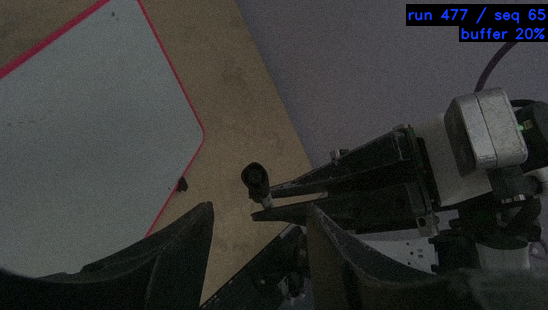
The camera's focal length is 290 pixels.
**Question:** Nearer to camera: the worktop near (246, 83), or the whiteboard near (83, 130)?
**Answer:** The whiteboard

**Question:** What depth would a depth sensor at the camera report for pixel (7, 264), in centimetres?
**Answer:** 29.4 centimetres

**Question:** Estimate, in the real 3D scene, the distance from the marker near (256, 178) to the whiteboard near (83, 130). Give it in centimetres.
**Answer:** 31.5 centimetres

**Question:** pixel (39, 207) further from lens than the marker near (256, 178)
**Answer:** Yep

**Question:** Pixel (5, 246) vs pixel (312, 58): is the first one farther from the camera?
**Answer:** Nope

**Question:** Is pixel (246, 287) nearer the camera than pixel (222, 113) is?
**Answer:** Yep

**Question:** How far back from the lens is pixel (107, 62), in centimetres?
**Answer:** 37.3 centimetres

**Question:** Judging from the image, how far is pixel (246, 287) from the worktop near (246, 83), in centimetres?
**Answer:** 50.5 centimetres

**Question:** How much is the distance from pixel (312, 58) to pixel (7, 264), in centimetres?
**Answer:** 72.8 centimetres

